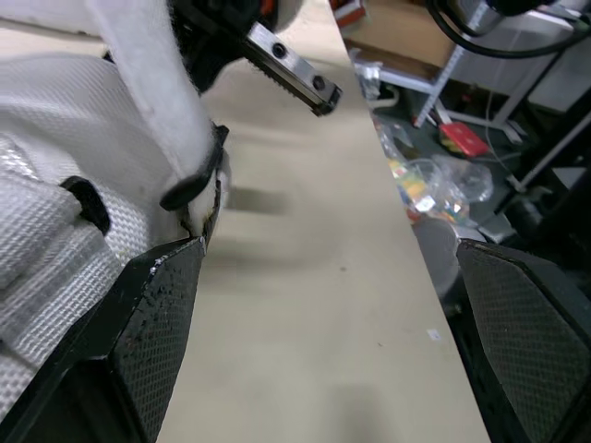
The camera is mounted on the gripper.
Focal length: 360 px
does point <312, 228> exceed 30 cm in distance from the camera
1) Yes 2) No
2

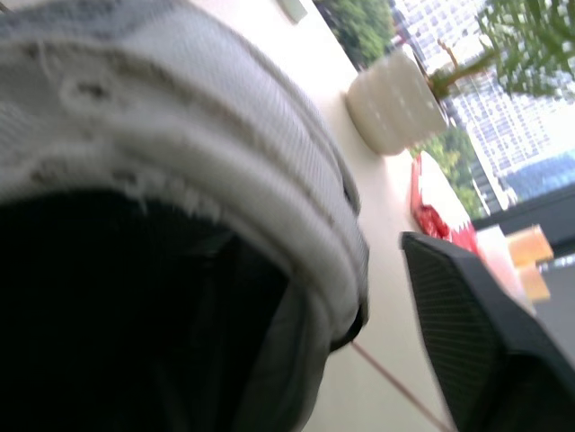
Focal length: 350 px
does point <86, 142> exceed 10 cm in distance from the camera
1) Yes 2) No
2

